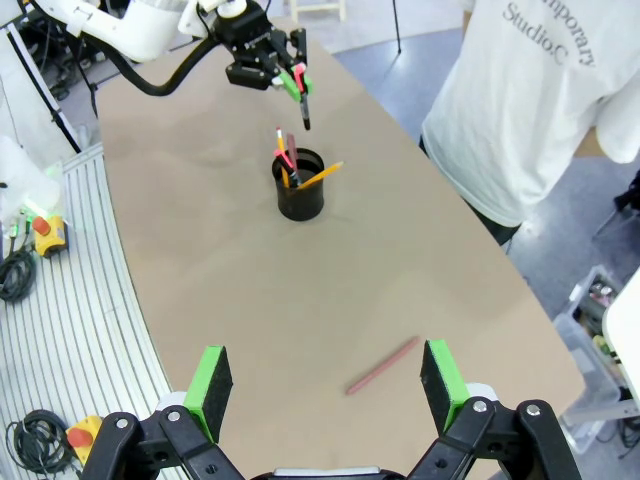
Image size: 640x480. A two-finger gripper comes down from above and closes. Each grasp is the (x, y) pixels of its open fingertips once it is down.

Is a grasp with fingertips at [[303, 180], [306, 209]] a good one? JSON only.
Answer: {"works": true}

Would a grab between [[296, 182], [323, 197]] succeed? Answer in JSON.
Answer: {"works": true}

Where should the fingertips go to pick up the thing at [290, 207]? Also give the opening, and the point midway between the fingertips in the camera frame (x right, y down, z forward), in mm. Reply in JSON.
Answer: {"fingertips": [[302, 177], [334, 189]], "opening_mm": 55, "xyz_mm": [-3, -101, 545]}

